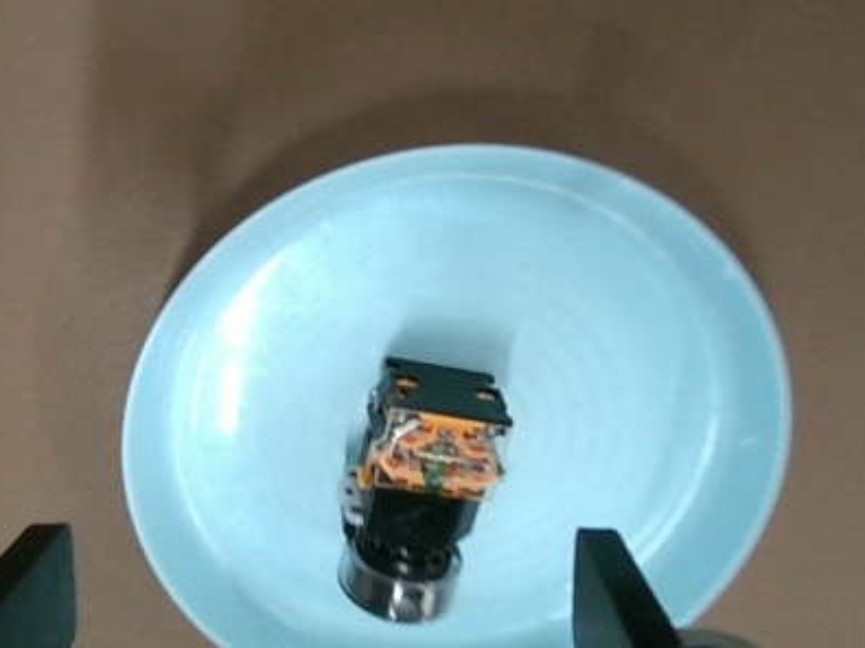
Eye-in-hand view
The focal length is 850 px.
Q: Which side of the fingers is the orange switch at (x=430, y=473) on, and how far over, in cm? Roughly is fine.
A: 2 right
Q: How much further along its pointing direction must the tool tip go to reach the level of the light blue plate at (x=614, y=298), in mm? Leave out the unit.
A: 71
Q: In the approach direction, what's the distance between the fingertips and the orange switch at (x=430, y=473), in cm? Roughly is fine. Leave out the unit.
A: 6
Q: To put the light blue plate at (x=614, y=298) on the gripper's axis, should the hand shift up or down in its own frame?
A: up
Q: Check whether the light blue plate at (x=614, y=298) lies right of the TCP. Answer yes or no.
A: Yes
